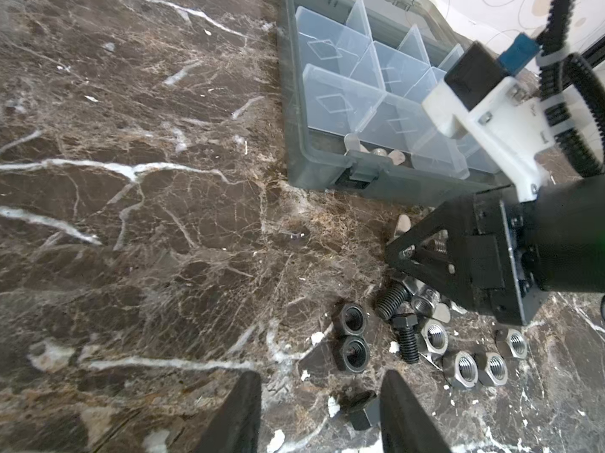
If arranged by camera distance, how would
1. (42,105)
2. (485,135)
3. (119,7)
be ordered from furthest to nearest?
(119,7) > (42,105) > (485,135)

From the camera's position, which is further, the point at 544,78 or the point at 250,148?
the point at 250,148

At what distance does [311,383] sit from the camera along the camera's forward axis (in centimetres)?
18.0

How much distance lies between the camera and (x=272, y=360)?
0.18 m

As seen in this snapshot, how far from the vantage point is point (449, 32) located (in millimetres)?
450

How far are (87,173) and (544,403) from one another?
1.296 ft

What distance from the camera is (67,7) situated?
0.22 meters

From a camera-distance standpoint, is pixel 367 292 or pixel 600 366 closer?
pixel 367 292

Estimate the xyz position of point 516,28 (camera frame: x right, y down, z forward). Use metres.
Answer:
(0.440, -0.382, 0.562)

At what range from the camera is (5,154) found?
16.9 cm

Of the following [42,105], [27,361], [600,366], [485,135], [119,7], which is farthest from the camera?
[600,366]

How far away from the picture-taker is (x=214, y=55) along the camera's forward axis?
258 millimetres

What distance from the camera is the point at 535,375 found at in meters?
0.25

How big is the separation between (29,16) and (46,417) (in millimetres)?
238

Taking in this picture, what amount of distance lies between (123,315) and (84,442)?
0.05 meters

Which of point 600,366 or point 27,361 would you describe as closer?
point 27,361

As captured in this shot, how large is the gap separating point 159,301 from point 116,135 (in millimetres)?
109

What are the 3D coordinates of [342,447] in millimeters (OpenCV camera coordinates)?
(25, 125, 172)

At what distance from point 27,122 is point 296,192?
170mm

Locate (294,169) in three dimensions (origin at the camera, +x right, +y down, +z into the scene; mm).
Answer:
(-6, -40, 217)

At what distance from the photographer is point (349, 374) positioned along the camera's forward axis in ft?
0.63

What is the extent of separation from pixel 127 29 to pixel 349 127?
193 mm

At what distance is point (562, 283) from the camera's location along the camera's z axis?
0.459 ft
